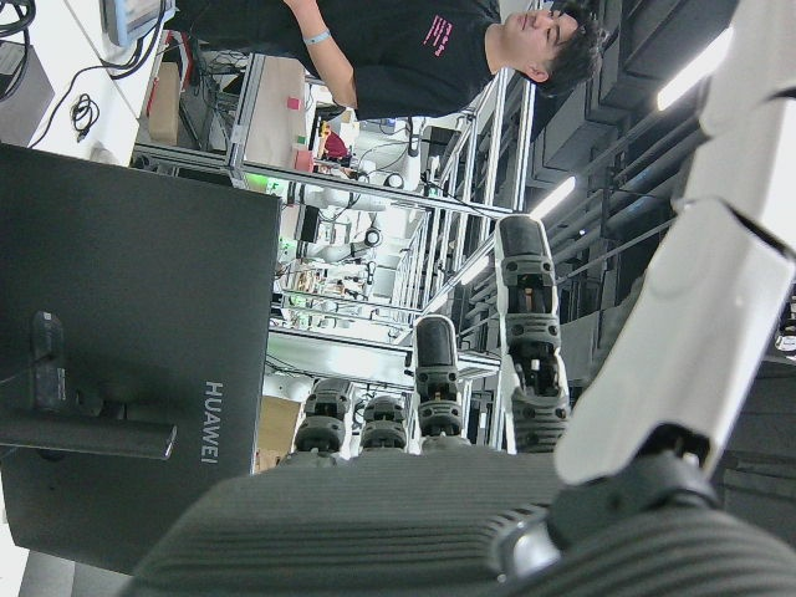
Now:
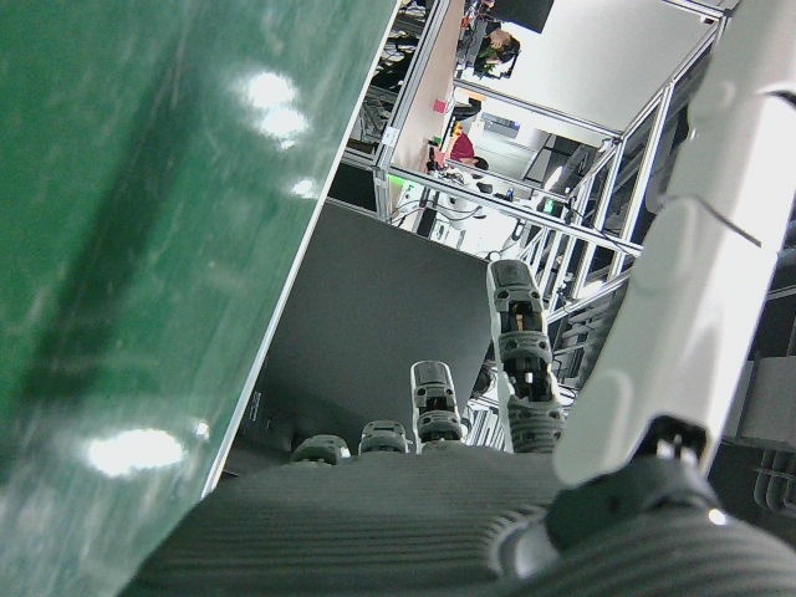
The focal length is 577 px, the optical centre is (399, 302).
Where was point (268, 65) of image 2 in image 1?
out of view
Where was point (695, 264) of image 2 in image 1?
moved
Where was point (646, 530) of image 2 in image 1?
on the gripper
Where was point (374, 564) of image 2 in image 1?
on the gripper
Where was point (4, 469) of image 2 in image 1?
out of view
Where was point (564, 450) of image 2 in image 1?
on the gripper
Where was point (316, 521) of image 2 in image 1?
on the gripper
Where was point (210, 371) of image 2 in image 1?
out of view
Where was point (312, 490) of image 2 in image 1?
on the gripper
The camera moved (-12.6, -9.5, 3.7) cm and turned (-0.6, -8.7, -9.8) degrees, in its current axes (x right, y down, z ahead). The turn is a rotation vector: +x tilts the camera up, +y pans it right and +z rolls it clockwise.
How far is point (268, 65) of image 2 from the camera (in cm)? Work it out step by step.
Match in image 1: out of view, so can't triangulate
Estimated depth ~ 14.9 cm
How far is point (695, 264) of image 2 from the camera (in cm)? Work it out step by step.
Match in image 1: it moved, so can't triangulate
Estimated depth ~ 7.2 cm
